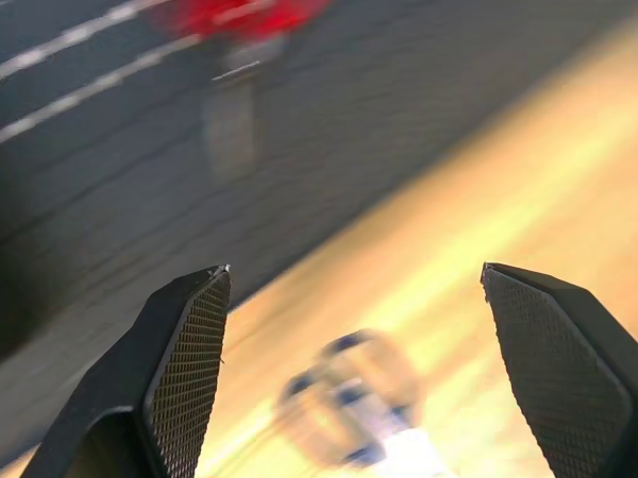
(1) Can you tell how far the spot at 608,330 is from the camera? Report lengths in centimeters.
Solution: About 6.8 centimeters from the camera.
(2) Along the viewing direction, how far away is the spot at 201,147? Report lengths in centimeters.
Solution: It's roughly 25.0 centimeters from the lens.
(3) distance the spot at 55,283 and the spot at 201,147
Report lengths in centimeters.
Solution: It comes to 11.6 centimeters.
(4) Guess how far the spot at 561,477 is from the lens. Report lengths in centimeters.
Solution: It's 7.2 centimeters away.
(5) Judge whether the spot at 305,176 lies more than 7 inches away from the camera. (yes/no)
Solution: Yes
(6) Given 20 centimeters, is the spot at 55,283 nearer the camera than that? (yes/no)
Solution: No
